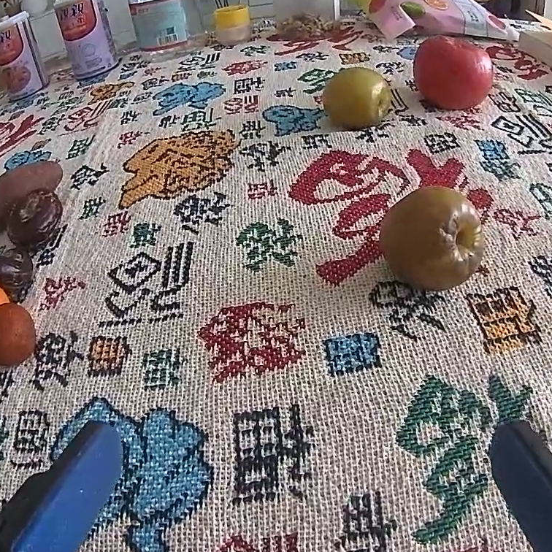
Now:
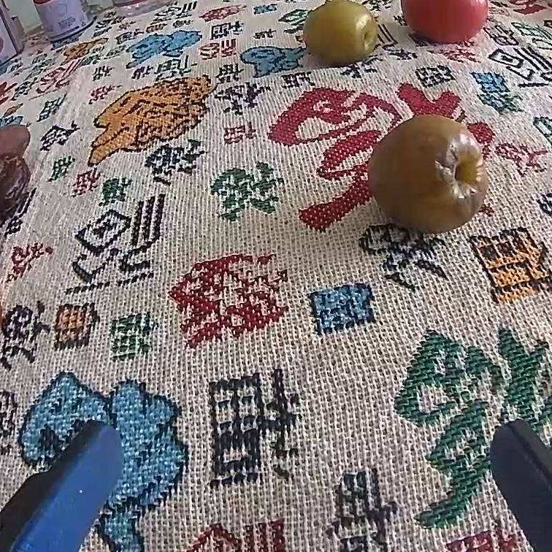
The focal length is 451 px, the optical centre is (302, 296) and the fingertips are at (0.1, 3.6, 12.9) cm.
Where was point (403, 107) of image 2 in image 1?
[411, 173]
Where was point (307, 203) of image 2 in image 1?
[323, 259]
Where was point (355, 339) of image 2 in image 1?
[364, 381]
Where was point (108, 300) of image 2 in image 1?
[140, 335]
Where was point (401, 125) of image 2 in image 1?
[410, 194]
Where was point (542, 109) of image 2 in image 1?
[538, 176]
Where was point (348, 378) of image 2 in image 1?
[357, 414]
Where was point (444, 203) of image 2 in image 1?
[445, 265]
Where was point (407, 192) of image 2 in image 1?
[412, 254]
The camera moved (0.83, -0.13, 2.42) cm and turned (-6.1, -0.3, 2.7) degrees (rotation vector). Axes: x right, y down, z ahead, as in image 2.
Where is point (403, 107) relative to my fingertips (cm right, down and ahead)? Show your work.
In image 1: (411, 173)
Lens distortion: too large to triangulate
Depth by eye ≈ 24.6 cm
Right of the camera ≈ 6.0 cm
Down from the camera ≈ -11.2 cm
From the fingertips = (right, down, depth) − fingertips = (6.0, -11.2, 24.6) − (0.1, 3.6, 12.9) = (5.9, -14.8, 11.7) cm
Between the fingers? no
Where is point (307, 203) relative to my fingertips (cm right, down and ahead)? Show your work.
In image 1: (323, 259)
Lens distortion: small
Corrected for the turn = (323, 259) rotated by (6.1, 0.3, -2.7) degrees = (323, 209)
Shift in x = 323 − 307 = 16 px
Pixels from centre = 323 − 302 = 21 px
Depth = (focal length × move right − pixels from centre × move ahead) / shift = (451 × 0.83 − 21 × 2.42) / 16 = (374.33 − 50.82) / 16 = 323.51 / 16 = 20.2 cm
Right of the camera = (x − centre x) × depth / focal length = (307 − 302) × 20.2 / 451 = 0.2 cm
Down from the camera = (y − centre y) × depth / focal length = (203 − 296) × 20.2 / 451 = -4.2 cm
From the fingertips = (right, down, depth) − fingertips = (0.2, -4.2, 20.2) − (0.1, 3.6, 12.9) = (0.1, -7.8, 7.3) cm
Between the fingers? no
